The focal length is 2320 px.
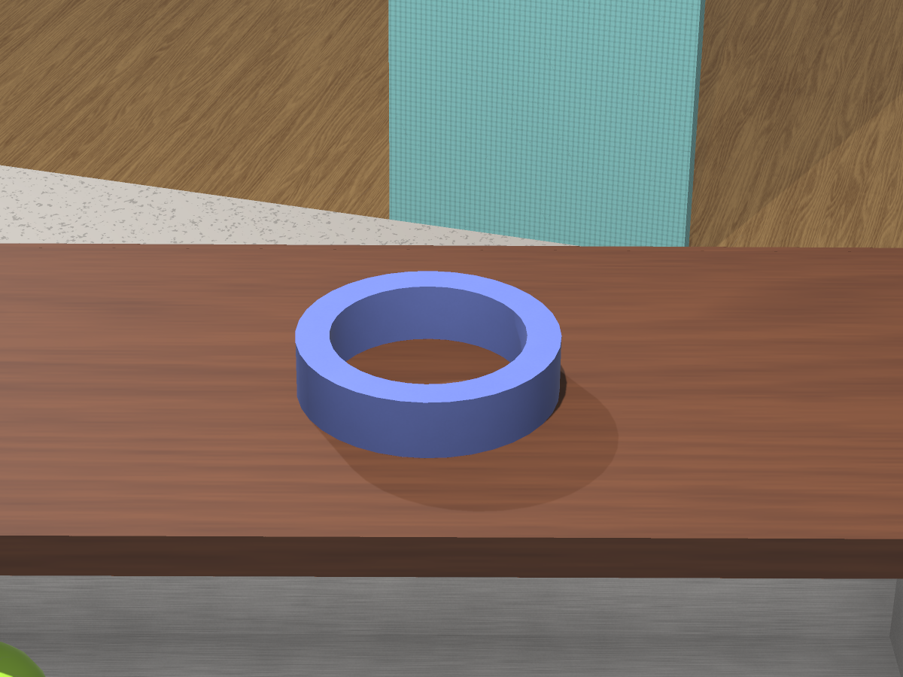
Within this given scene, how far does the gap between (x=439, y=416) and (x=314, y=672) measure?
0.144 m

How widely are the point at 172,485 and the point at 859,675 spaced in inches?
11.56

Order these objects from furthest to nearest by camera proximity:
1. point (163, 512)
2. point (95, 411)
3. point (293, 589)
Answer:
point (293, 589) → point (95, 411) → point (163, 512)

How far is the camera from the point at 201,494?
833 mm

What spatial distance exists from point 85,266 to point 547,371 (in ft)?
0.748

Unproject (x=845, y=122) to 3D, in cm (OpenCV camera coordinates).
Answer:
(68.8, -37.8, 404.4)

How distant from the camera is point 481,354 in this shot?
3.027 ft

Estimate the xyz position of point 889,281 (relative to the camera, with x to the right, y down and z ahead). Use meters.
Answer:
(0.185, -0.024, 0.979)

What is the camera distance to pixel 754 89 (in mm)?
4166

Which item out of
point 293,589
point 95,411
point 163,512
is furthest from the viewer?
point 293,589

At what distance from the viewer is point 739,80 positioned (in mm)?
4201

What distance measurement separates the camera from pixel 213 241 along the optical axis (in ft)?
5.975

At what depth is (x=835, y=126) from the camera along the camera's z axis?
4.027 meters

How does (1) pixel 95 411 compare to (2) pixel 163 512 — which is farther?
(1) pixel 95 411

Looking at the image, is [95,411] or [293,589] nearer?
[95,411]

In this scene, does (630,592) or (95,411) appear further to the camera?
(630,592)

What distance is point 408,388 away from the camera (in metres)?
0.853

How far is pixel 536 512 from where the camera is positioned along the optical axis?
0.825 metres

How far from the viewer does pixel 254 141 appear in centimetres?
395.2

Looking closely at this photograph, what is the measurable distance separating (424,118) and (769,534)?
9.067ft

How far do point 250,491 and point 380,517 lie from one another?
50mm

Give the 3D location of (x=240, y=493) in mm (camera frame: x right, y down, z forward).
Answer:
(-76, 56, 835)

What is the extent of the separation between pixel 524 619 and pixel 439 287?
0.143 m
